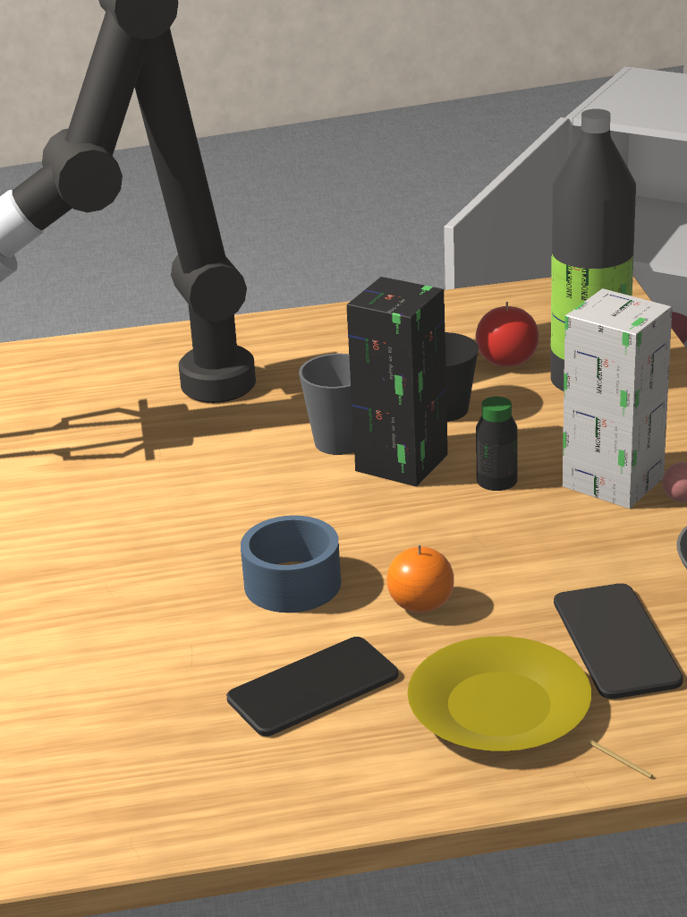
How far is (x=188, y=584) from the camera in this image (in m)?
1.72

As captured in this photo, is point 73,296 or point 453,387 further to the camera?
point 73,296

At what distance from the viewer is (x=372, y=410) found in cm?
182.8

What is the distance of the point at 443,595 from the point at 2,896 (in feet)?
1.60

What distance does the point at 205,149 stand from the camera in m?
5.18

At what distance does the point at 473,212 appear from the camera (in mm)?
2476

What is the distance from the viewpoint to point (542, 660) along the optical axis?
1.57 m

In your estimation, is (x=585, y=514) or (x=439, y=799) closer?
(x=439, y=799)

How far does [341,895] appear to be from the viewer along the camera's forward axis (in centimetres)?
260.4

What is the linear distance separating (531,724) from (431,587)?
177mm

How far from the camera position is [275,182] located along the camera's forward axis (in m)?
4.94

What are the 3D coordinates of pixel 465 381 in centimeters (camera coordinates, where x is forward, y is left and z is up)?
(193.4, -13.1, 8.3)

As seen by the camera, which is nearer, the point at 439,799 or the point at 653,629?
the point at 439,799

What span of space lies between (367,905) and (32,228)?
3.981 feet

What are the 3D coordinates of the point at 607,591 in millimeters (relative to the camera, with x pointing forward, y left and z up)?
(1659, -244, -123)

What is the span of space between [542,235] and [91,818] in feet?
5.04

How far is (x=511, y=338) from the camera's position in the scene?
2.02 metres

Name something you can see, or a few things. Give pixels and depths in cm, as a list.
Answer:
- box (398, 380): 179.2 cm
- phone (617, 641): 159.3 cm
